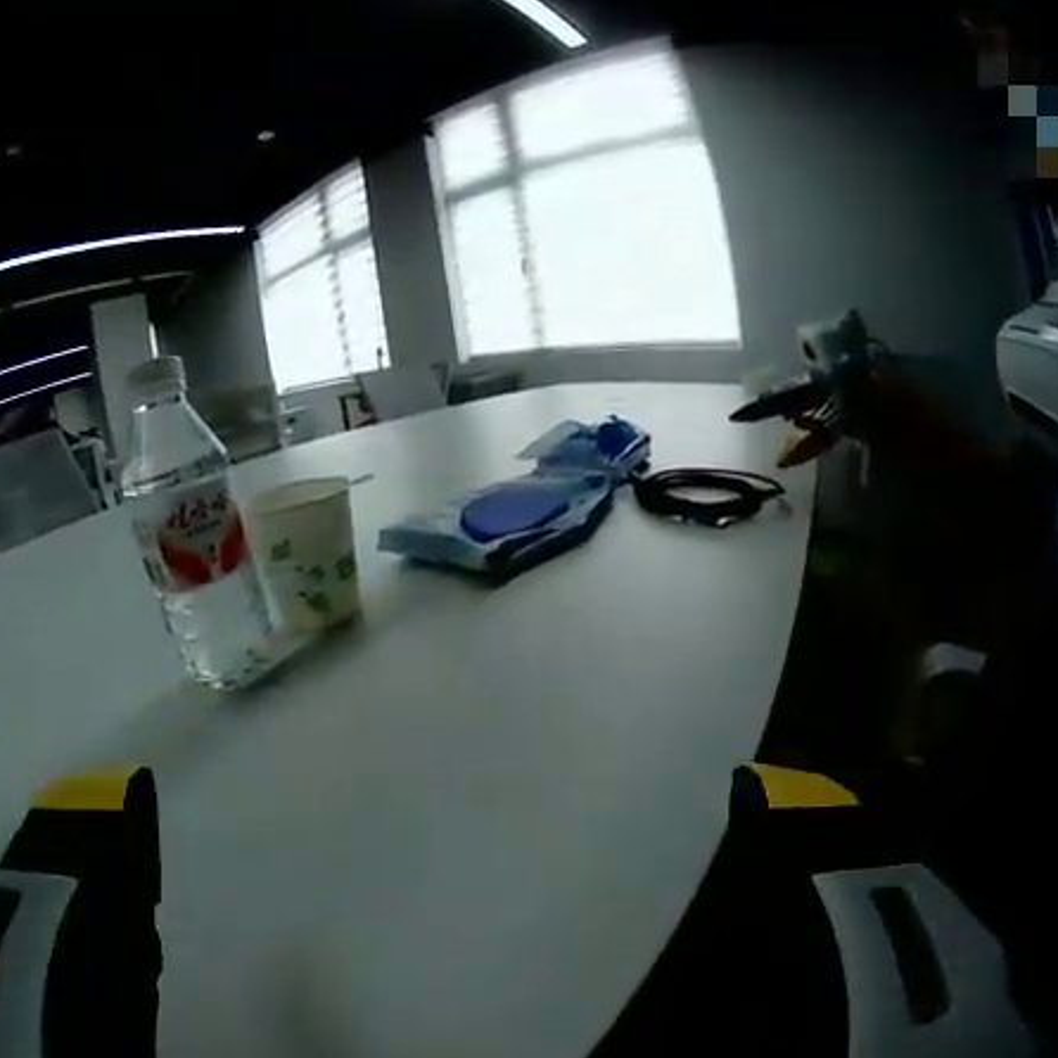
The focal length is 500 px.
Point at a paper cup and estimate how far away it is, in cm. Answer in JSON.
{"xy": [304, 556], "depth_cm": 27.8}
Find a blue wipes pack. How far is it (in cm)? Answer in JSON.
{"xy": [485, 520], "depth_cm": 40.7}
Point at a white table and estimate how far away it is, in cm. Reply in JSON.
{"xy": [489, 724], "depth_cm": 20.9}
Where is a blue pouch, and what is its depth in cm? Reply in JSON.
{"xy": [584, 444], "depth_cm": 52.5}
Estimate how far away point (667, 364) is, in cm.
227.2
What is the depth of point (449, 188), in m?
2.734
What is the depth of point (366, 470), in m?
0.769
